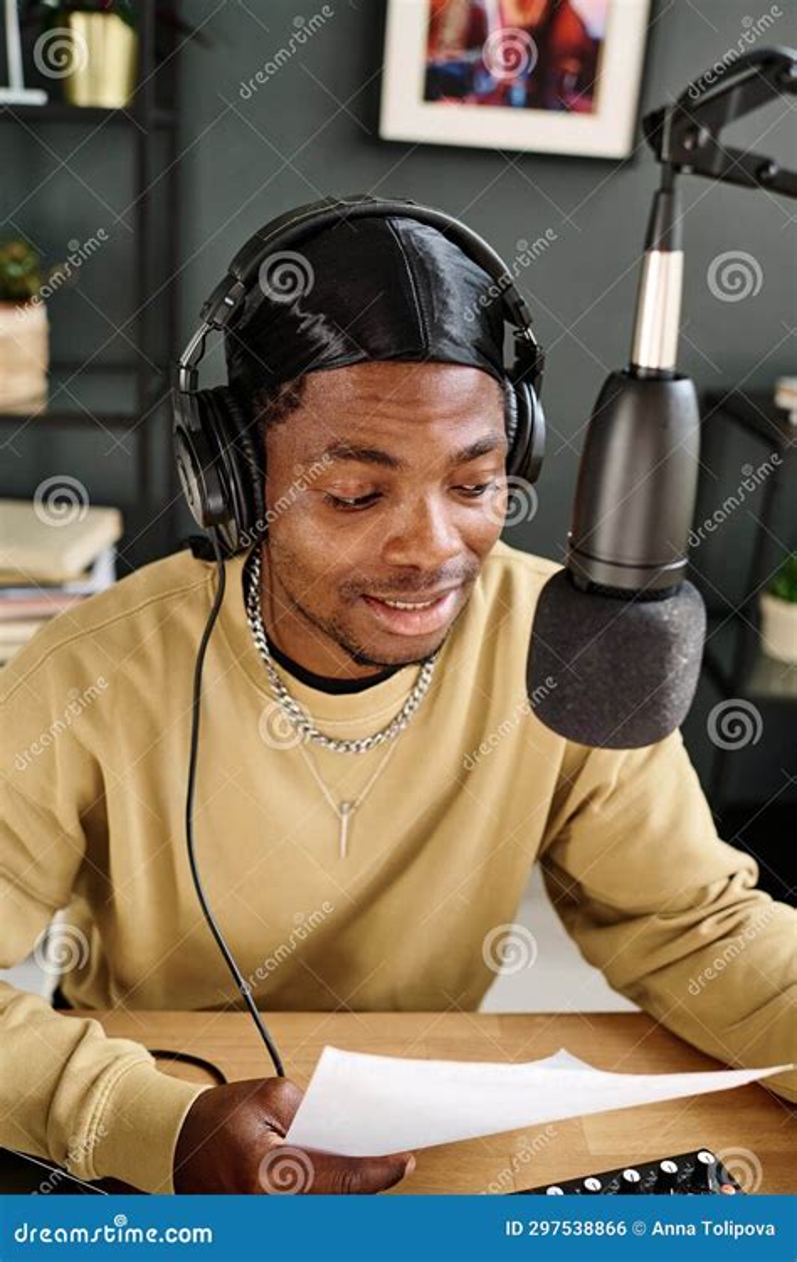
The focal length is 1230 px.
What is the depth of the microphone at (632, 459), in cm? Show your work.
Edge pixels: (673, 171), (563, 737)
Physical size across the view ≈ 28.8 cm
Size in the image = √((673 - 563)² + (737 - 171)²) = 577 px
Depth = focal length · physical size / size in the image = 1230 · 28.8 / 577 = 61.4 cm
